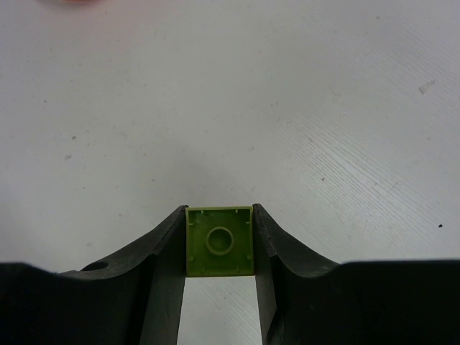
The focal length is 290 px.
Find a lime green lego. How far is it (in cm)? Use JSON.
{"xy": [219, 231], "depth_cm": 13.1}
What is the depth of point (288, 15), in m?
0.330
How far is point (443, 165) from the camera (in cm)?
29.7
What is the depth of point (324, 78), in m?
0.321
